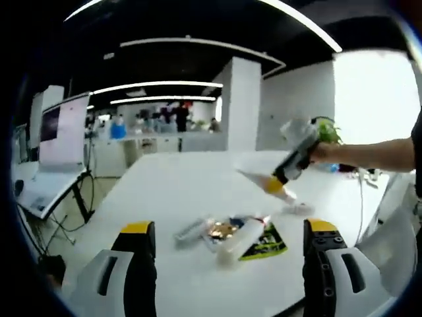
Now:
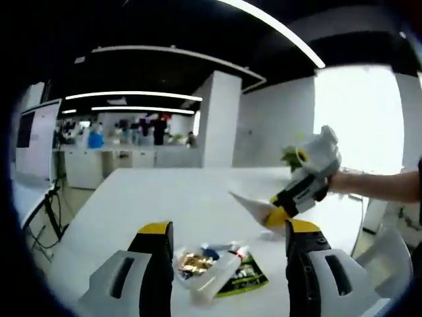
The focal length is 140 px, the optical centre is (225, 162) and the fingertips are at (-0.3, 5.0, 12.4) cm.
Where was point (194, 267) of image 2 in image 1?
[221, 233]
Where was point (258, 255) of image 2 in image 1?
[279, 224]
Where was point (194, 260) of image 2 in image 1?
[222, 227]
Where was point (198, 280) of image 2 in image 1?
[224, 245]
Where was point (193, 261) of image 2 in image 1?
[221, 228]
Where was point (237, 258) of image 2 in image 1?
[260, 227]
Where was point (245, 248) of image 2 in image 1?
[268, 218]
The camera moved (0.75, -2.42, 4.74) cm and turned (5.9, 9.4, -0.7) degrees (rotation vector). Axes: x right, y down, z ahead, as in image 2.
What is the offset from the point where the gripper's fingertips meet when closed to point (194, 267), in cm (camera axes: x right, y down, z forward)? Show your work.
Same point in image 1: (221, 233)
Lens distortion: too large to triangulate
Depth by eye ≈ 23.1 cm
Right of the camera ≈ -6.6 cm
Down from the camera ≈ 22.2 cm
From the fingertips = (right, down, depth) − fingertips = (-6.6, 22.2, 23.1) − (-0.3, 5.0, 12.4) = (-6.3, 17.2, 10.7) cm
Is that point where the fingertips would close? no
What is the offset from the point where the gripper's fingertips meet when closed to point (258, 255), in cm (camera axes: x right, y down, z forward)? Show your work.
Same point in image 1: (279, 224)
Lens distortion: too large to triangulate
Depth by eye ≈ 28.8 cm
Right of the camera ≈ 8.4 cm
Down from the camera ≈ 23.2 cm
From the fingertips = (right, down, depth) − fingertips = (8.4, 23.2, 28.8) − (-0.3, 5.0, 12.4) = (8.7, 18.2, 16.4) cm
Is that point where the fingertips would close? no
